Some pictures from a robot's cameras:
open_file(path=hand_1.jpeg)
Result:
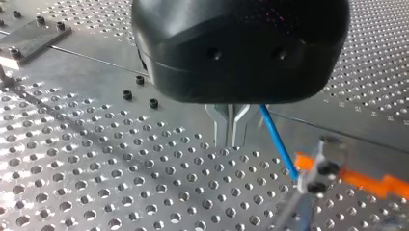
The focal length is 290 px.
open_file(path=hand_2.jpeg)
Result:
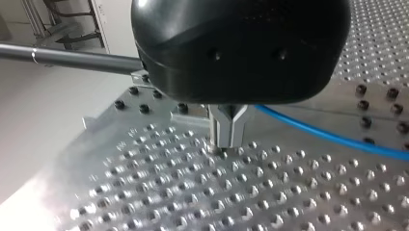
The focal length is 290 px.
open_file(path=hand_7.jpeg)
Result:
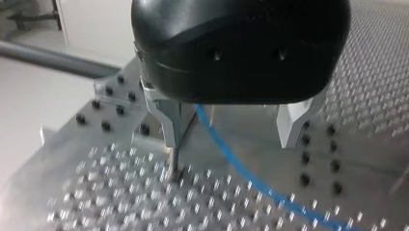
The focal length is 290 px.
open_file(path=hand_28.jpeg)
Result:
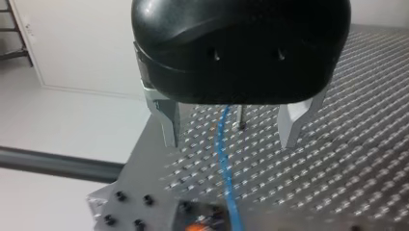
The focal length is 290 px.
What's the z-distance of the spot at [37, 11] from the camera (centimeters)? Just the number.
143.1

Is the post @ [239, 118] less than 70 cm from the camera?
Yes

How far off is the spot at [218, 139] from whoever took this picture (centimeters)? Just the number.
39.6

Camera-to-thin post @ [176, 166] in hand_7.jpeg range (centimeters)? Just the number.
26.6

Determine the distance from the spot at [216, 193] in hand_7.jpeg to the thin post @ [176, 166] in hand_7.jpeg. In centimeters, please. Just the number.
4.4

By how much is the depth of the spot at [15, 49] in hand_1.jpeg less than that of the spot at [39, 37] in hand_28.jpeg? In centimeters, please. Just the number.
118.0

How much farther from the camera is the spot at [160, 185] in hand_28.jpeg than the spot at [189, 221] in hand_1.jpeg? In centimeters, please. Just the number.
10.5

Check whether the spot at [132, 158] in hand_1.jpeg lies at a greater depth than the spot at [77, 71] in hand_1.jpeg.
No

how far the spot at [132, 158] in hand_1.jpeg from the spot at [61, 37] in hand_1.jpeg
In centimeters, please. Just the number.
22.3

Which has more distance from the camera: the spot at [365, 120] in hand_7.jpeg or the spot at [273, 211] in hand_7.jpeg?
spot at [365, 120] in hand_7.jpeg

